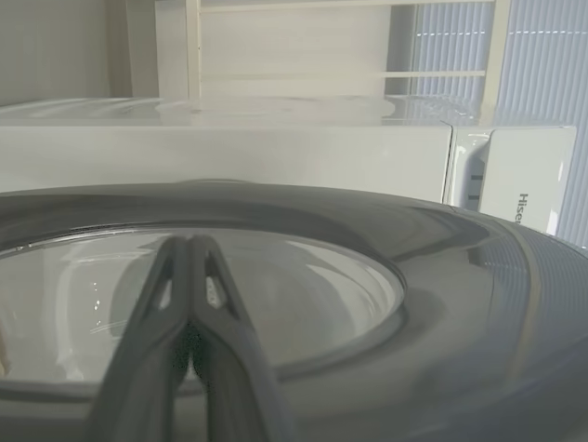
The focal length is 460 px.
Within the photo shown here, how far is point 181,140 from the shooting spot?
1.593 ft

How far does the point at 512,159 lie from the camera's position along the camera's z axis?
1.568 ft

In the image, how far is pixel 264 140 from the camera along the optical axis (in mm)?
483

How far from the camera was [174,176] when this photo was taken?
0.499 m

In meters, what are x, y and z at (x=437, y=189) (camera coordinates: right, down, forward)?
(0.141, -0.033, 0.491)

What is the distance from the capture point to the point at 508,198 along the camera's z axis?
49.5 cm

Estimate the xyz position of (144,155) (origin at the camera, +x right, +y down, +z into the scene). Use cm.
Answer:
(-16.9, -7.2, 49.4)

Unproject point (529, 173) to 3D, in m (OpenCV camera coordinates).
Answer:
(0.224, -0.048, 0.484)

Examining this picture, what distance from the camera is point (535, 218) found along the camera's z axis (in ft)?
1.655

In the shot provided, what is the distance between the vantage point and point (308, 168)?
0.490m

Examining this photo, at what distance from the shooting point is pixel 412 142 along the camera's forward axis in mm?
475

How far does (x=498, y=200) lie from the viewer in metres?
0.495
